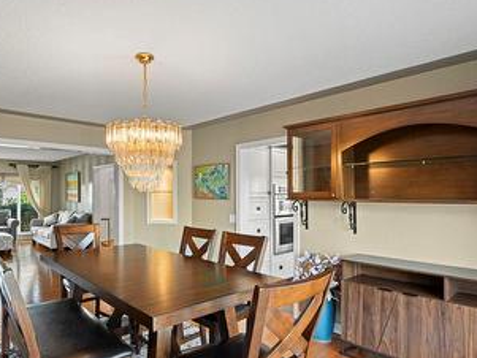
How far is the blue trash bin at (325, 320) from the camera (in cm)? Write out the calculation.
Edge pixels: (331, 298), (321, 342)
Physical size ≈ 41.2 cm
Apparent size = √((331 - 321)² + (342 - 298)²) = 45 px
Focal length ≈ 340 px
Distance = focal length × physical size / apparent size = 340 × 41.2 / 45 = 311.3 cm
